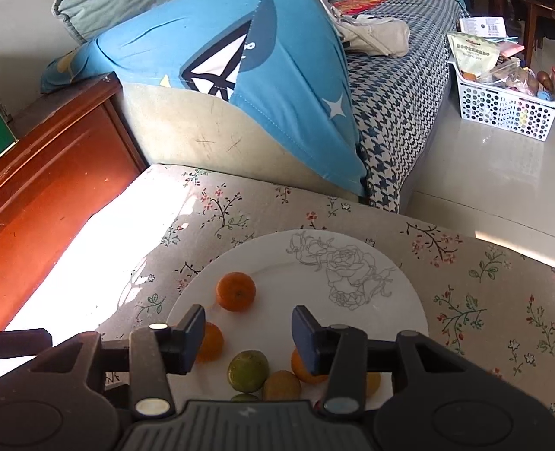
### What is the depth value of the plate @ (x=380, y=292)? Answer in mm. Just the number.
232

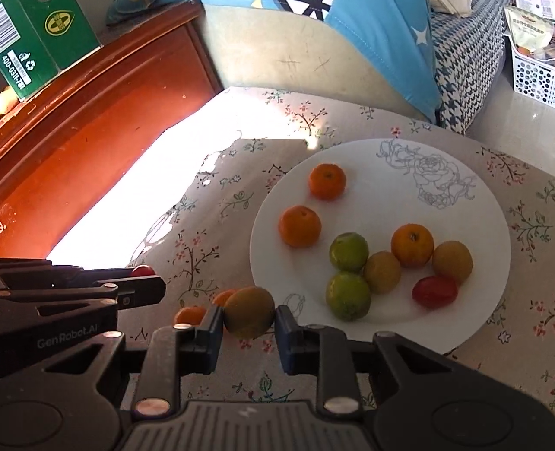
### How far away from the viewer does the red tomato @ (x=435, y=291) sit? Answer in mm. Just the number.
184

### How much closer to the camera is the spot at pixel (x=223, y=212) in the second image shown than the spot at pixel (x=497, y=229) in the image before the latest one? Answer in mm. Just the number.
354

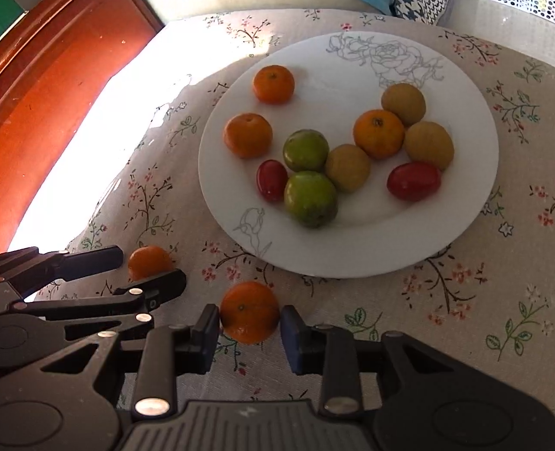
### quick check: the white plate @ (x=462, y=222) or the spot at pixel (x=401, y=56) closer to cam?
white plate @ (x=462, y=222)

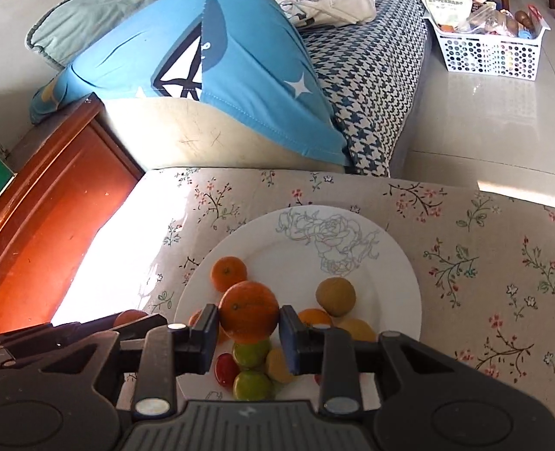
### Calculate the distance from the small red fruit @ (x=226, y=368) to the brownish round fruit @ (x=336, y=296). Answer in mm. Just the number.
96

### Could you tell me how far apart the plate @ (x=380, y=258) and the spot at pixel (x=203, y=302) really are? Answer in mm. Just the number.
156

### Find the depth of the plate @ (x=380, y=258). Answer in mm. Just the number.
236

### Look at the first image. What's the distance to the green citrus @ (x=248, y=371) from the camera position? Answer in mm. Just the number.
194

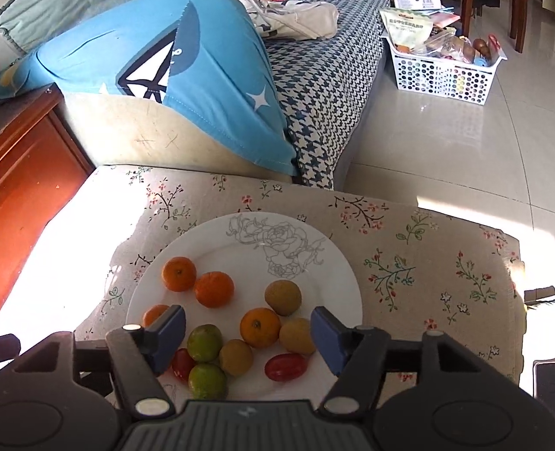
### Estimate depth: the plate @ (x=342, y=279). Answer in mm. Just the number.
255

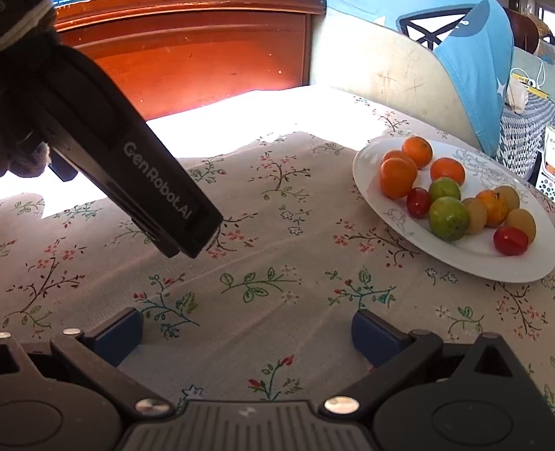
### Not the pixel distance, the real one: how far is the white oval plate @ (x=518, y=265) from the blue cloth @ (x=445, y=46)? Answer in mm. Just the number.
294

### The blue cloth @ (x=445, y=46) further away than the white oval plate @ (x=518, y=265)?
Yes.

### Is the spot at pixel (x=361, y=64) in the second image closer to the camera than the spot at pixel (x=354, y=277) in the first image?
No.

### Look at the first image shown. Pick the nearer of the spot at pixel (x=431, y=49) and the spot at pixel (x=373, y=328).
spot at pixel (x=373, y=328)

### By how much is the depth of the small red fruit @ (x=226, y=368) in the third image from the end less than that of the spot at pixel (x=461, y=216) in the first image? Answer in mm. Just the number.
493

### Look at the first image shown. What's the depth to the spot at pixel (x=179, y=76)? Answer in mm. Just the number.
304

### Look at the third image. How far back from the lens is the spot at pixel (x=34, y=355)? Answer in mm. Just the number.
89

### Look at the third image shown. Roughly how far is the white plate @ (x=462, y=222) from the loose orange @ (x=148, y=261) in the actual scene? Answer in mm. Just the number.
185

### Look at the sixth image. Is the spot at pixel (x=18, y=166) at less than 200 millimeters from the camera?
Yes.

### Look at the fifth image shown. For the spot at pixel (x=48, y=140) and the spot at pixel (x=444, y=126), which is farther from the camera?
spot at pixel (x=444, y=126)

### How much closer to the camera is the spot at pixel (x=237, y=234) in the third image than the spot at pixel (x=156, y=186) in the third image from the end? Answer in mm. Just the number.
249

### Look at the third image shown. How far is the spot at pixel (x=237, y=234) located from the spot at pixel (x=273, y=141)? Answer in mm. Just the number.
75

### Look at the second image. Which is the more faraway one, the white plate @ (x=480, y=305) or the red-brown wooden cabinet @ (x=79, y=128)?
red-brown wooden cabinet

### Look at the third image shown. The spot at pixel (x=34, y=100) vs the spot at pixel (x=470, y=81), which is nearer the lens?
spot at pixel (x=470, y=81)

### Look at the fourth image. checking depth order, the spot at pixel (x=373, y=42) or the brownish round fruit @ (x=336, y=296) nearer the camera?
brownish round fruit @ (x=336, y=296)

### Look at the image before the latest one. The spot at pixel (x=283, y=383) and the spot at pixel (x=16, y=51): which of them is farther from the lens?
spot at pixel (x=16, y=51)

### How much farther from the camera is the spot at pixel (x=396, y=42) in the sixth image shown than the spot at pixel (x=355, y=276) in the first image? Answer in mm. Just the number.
128

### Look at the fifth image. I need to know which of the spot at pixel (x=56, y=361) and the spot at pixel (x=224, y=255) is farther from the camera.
spot at pixel (x=224, y=255)

